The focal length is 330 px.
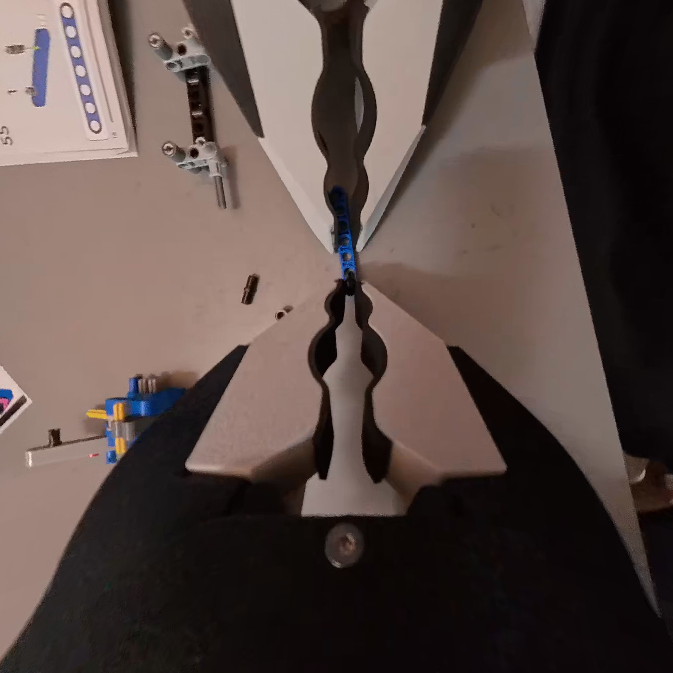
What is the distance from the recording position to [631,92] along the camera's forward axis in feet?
0.454

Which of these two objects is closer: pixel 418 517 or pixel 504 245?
pixel 418 517

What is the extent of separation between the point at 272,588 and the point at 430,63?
0.147 m

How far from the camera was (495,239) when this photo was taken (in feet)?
0.536

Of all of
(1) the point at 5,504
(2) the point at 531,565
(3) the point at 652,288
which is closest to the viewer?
(2) the point at 531,565

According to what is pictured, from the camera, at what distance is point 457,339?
0.173 metres

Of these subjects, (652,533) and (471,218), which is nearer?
(471,218)

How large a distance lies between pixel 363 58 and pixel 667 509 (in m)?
0.314

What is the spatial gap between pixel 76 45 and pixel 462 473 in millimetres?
249

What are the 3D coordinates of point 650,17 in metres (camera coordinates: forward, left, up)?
(0.128, -0.135, 0.137)

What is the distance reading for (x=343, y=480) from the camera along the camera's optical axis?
0.631 feet

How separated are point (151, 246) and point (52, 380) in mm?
103

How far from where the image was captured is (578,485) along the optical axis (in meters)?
0.062

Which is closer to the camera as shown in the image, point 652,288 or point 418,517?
point 418,517

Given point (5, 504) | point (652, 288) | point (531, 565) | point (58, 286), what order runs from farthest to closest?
point (5, 504) → point (58, 286) → point (652, 288) → point (531, 565)

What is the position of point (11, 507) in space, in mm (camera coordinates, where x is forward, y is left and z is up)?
(221, 204, -107)

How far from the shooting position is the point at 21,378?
20.7cm

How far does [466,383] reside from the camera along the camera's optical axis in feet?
0.275

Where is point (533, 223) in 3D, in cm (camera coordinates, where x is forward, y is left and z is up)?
(16.0, -10.1, 5.8)

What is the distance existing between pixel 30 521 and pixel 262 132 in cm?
27.3

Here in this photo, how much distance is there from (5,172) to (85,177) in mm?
49

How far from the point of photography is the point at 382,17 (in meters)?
0.095

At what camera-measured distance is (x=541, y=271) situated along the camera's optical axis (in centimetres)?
16.3
